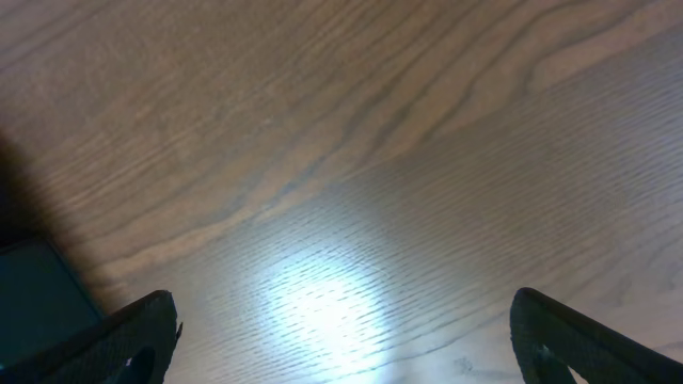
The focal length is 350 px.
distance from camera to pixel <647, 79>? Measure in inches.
8.8 in.
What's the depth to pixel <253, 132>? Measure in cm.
26.1 cm.
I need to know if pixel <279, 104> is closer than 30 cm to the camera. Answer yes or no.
Yes.
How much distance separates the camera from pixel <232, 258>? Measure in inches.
11.5 in.
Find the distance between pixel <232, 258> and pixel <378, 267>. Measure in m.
0.122 m.
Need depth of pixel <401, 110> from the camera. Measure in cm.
24.5 cm.
